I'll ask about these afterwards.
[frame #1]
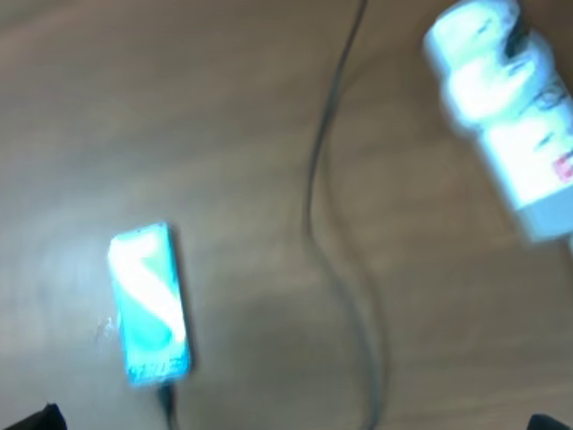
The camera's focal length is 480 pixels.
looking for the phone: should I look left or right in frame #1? Left
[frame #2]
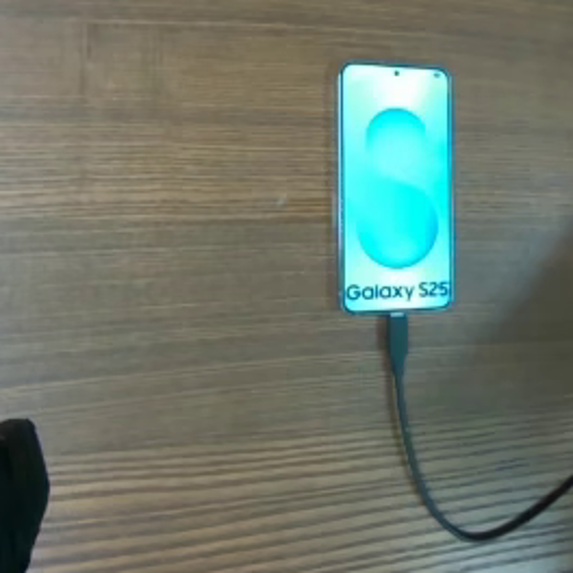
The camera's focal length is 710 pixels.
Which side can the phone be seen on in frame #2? Right
